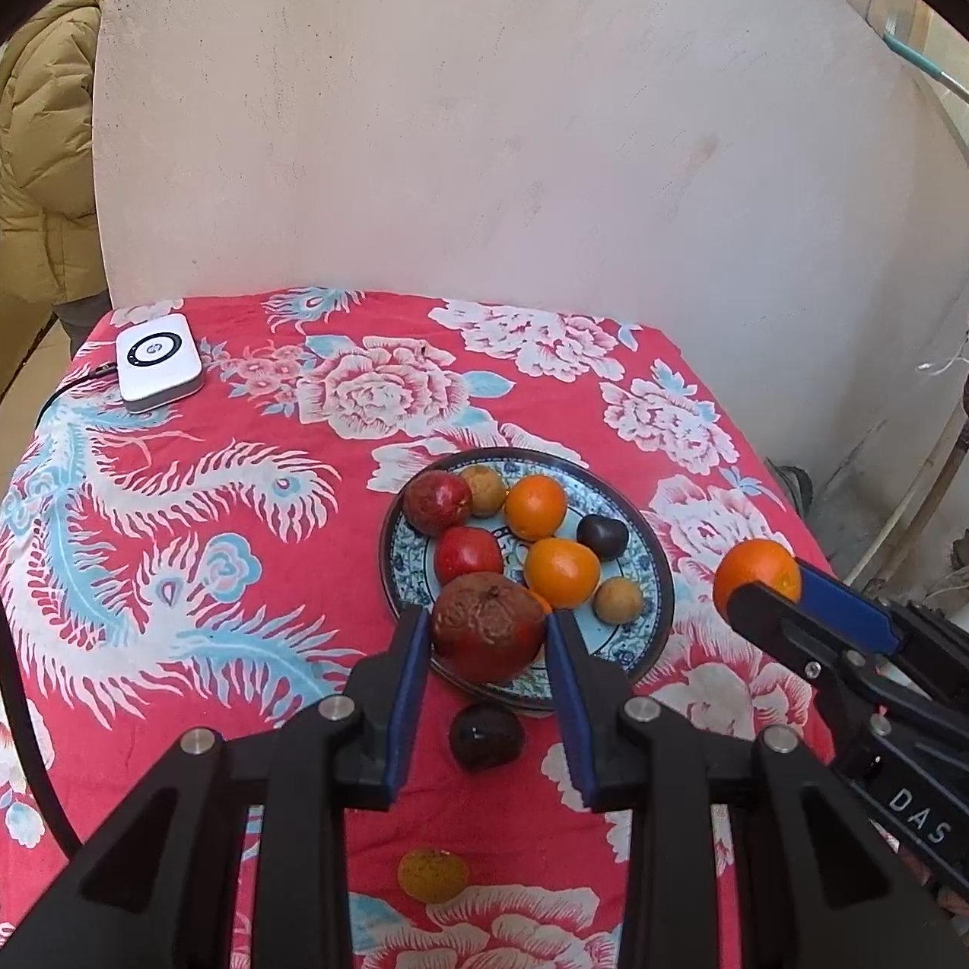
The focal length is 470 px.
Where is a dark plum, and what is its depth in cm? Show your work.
Position in the image: (602, 536)
Opposite edges: (582, 517), (624, 552)
Size in the image = √((624 - 582)² + (552 - 517)²) = 55 px
Actual size ≈ 2.9 cm
Depth = focal length × actual size / size in the image = 470 × 2.9 / 55 = 24.8 cm
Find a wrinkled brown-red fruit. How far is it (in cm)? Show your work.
Position in the image: (490, 627)
Opposite edges: (435, 603), (536, 655)
Size in the image = √((536 - 435)² + (655 - 603)²) = 114 px
Actual size ≈ 2.9 cm
Depth = focal length × actual size / size in the image = 470 × 2.9 / 114 = 12.0 cm
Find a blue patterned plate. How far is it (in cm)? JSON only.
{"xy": [650, 587], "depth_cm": 23.0}
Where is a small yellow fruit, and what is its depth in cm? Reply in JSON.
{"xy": [433, 876], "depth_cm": 11.8}
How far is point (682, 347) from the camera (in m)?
0.50
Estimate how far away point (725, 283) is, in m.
0.43
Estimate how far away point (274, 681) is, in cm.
16.7
